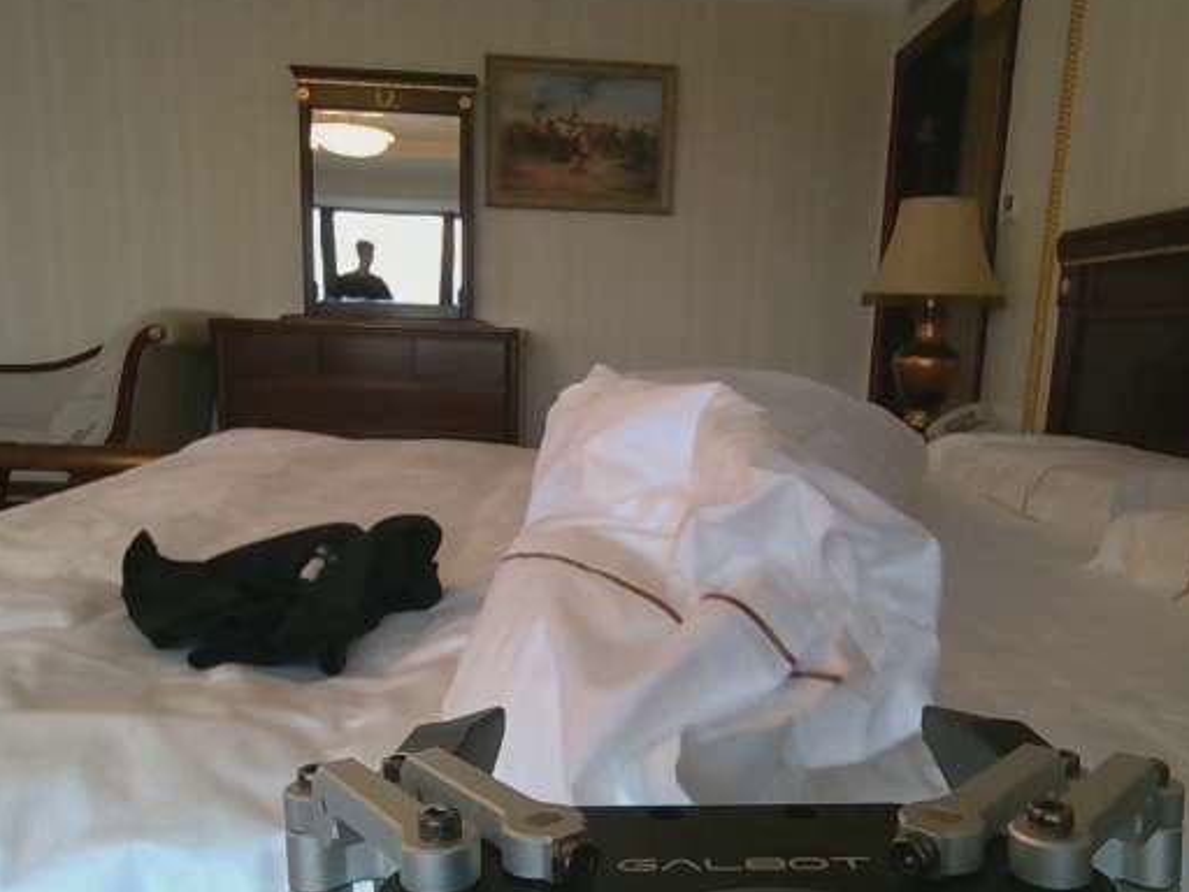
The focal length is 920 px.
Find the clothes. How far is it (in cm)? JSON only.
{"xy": [279, 593], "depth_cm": 86.3}
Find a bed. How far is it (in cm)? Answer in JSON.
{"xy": [59, 760], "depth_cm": 56.9}
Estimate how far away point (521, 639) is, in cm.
53.2
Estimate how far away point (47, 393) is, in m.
3.749
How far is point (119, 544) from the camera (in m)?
1.047
